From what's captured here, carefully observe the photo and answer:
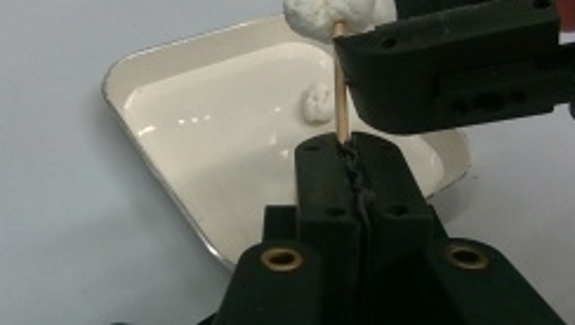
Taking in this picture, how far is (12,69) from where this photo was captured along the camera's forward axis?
0.904 feet

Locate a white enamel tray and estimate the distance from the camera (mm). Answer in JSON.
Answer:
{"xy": [213, 166], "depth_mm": 250}

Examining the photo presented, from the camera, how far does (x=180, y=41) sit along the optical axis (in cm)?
28.2

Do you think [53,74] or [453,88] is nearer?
[453,88]

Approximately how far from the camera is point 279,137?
0.27 meters

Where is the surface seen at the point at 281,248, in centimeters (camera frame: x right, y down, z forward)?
(-0.1, 1.3, 7.5)

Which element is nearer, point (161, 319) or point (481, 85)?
point (481, 85)

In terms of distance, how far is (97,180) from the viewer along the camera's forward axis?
23.7 cm

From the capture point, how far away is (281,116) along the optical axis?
28.0 cm

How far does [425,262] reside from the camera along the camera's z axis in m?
0.07

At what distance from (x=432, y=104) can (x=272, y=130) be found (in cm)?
17.8

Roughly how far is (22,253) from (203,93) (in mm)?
122

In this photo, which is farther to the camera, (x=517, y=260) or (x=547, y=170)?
(x=547, y=170)

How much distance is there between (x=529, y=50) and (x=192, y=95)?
211 millimetres

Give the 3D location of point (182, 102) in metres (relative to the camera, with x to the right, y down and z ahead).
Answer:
(-0.056, -0.032, 0.275)

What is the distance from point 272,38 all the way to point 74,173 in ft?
0.47

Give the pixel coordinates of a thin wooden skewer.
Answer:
[338, 100]

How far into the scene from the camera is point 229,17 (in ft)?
1.11

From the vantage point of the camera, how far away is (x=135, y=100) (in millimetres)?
270
